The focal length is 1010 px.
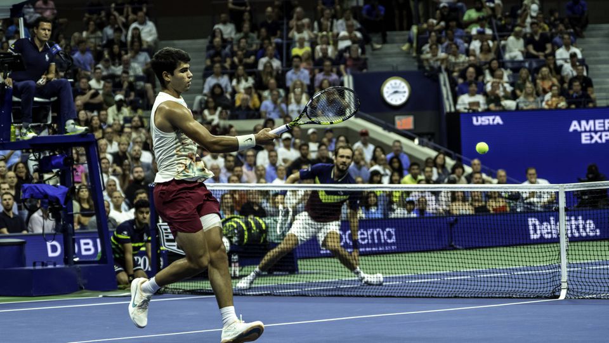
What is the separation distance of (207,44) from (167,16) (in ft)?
11.4

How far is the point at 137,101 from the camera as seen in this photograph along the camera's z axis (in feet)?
73.1

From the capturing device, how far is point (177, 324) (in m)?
9.56

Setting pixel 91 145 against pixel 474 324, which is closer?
pixel 474 324

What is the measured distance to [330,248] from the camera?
12875mm

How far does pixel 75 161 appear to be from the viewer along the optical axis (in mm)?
14016

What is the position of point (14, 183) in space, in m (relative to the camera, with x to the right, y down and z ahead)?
(-4.82, 0.21, 16.73)

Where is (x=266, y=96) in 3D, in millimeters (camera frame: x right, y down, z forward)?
(-850, -1679, 22719)

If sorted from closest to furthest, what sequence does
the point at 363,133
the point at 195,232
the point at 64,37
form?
the point at 195,232
the point at 363,133
the point at 64,37

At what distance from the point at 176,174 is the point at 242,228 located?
239 inches

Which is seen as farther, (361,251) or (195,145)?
(361,251)

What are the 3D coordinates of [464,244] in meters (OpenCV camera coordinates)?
(2.71, 1.23, 17.12)

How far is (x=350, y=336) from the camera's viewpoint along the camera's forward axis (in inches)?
337

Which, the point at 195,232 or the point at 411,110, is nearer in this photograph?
the point at 195,232

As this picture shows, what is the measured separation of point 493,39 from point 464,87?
266 centimetres

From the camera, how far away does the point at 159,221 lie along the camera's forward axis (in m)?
12.9

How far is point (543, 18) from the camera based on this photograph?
2583cm

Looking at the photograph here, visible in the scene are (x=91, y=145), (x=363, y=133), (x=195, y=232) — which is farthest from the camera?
(x=363, y=133)

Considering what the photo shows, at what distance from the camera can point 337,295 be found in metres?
12.0

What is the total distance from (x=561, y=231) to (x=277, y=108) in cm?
1122

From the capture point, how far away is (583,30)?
27.3m

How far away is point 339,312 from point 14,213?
7084 mm

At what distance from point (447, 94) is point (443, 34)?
2.41 metres
